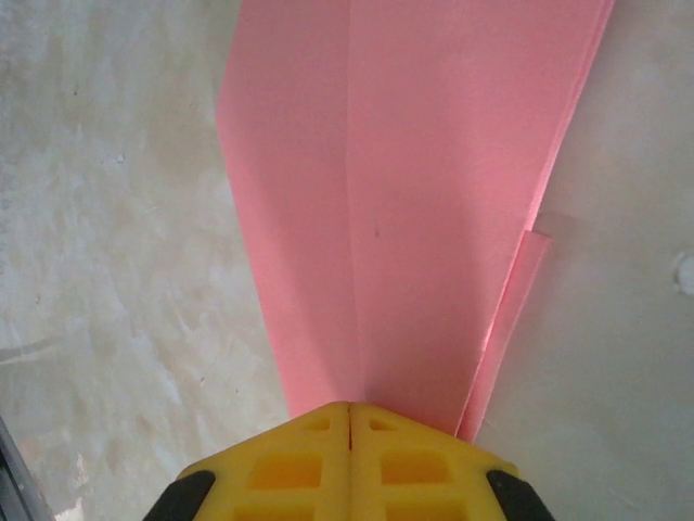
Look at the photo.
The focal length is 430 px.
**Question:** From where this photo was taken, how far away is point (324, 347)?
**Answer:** The z-distance from the camera to point (324, 347) is 10.1 centimetres.

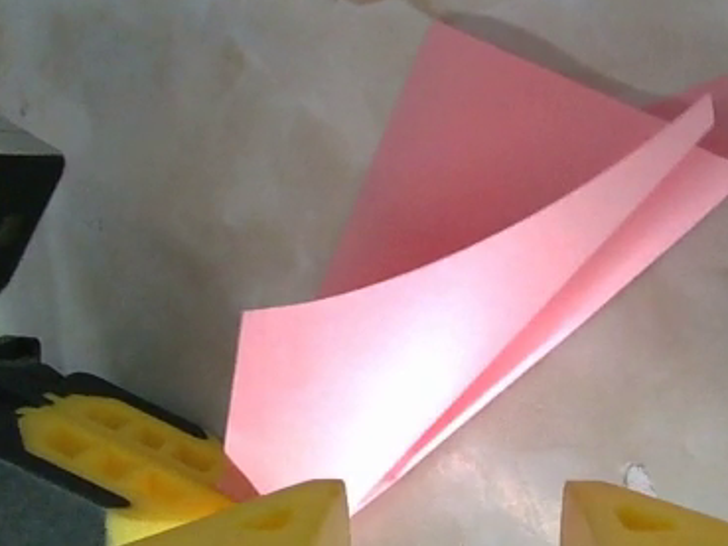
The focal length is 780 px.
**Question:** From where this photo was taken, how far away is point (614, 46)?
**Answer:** The z-distance from the camera to point (614, 46) is 14.6 centimetres.

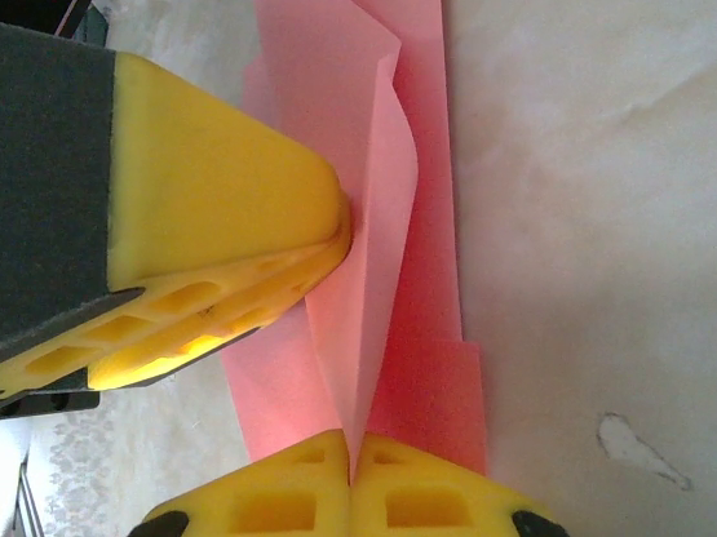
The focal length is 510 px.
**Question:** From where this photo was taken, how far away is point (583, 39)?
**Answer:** The z-distance from the camera to point (583, 39) is 7.8 centimetres.

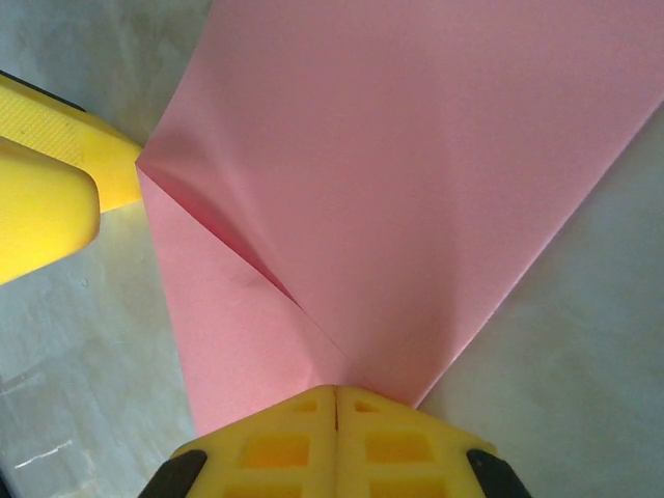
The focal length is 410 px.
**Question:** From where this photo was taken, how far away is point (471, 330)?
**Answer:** The z-distance from the camera to point (471, 330) is 7.5 centimetres.

